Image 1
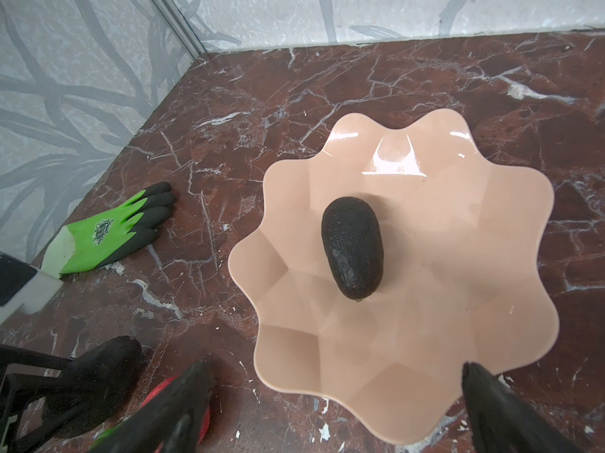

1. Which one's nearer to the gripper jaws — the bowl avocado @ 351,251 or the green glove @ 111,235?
bowl avocado
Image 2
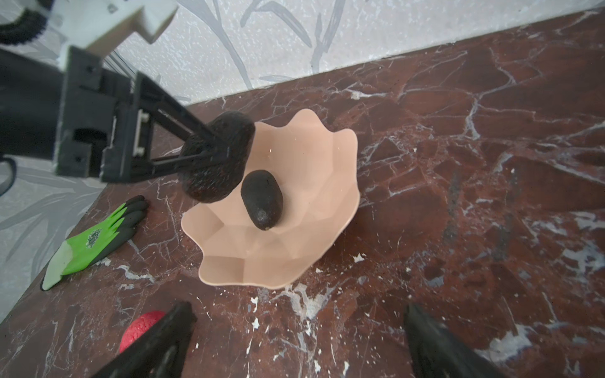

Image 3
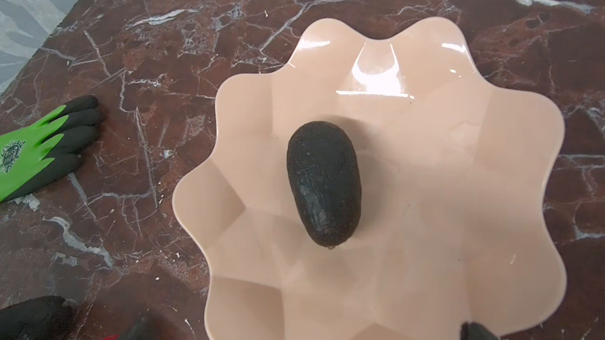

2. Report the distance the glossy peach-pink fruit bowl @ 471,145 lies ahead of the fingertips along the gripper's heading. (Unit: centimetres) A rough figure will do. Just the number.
14
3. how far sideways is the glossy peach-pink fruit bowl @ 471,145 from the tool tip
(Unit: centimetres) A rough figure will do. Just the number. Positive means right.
+12
